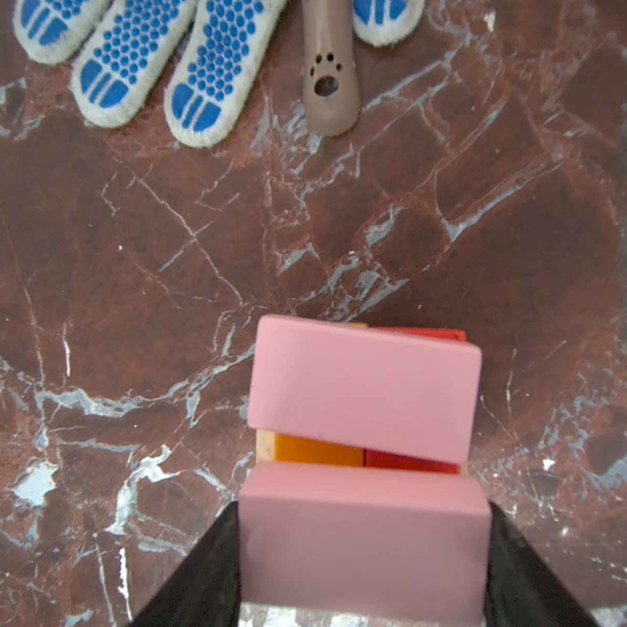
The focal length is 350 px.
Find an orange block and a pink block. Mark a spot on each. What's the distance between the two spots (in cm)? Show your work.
Orange block: pixel (277, 447), depth ≈ 10.6 cm
Pink block: pixel (364, 541), depth ≈ 8.4 cm
Offset in the image plane ≈ 2.9 cm
Depth offset = 10.6 - 8.4 = 2.2 cm
Straight-line distance = sqrt(offset in the image plane^2 + depth offset^2) = sqrt(2.9^2 + 2.2^2) = 3.6 cm
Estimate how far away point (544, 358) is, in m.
0.134
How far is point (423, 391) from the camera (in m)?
0.093
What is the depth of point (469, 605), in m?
0.084
